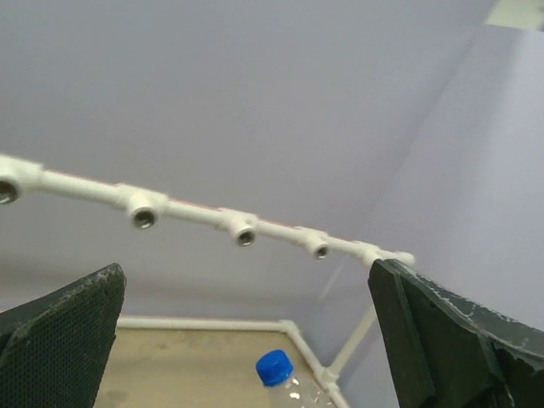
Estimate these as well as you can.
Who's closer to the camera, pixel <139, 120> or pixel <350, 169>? Pixel <139, 120>.
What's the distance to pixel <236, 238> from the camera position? 58.7 cm.
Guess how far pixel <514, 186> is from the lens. 82.2 cm.
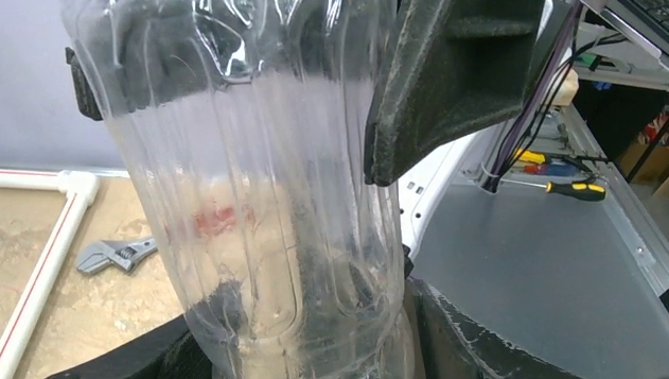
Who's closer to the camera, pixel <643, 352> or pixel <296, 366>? Pixel <296, 366>.
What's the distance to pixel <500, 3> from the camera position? 10.0 cm.
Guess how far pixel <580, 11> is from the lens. 55.2 cm.
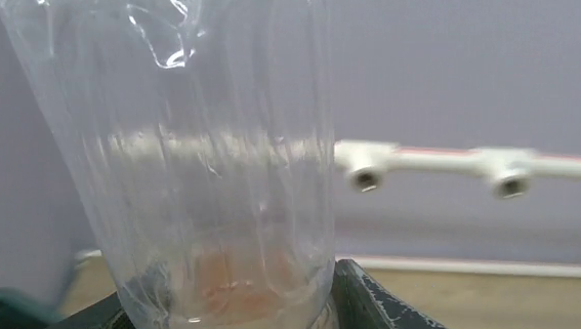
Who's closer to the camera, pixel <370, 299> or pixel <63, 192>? Pixel <370, 299>.
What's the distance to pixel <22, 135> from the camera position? 70.5 cm.
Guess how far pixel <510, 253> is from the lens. 87.3 cm.
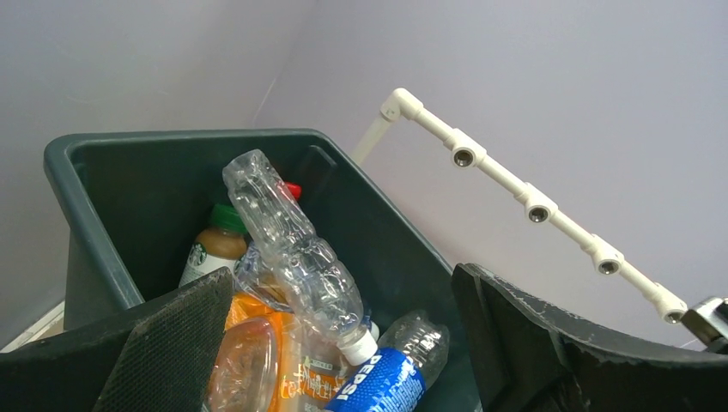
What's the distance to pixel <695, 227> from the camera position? 79.0 cm.
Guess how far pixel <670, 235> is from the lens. 81.0 cm.
